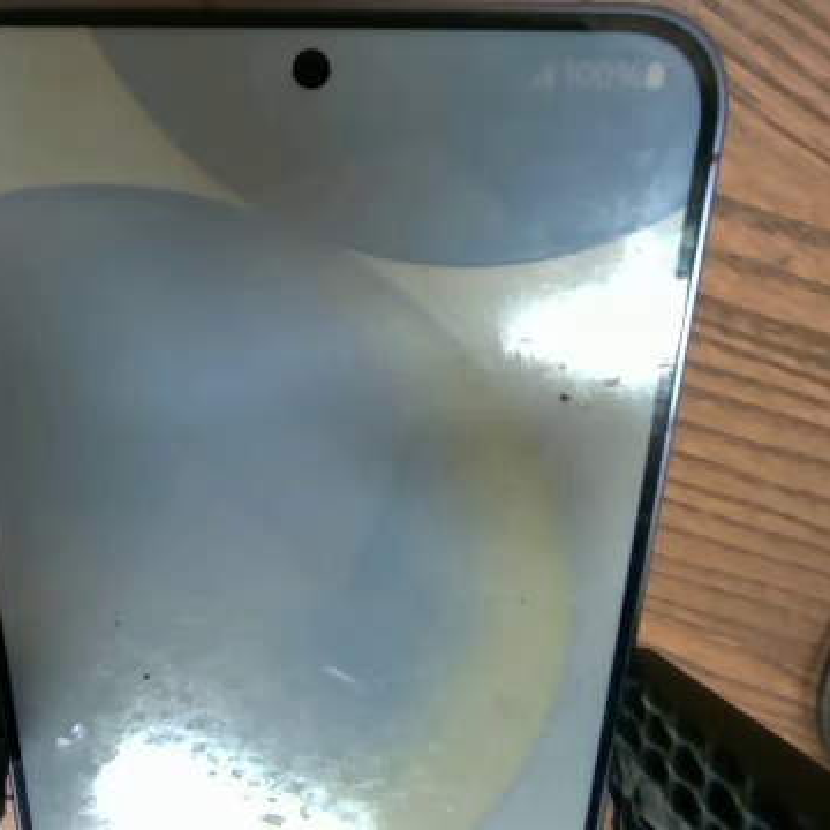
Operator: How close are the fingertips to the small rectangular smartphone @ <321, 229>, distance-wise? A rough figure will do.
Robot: That's about 6cm.
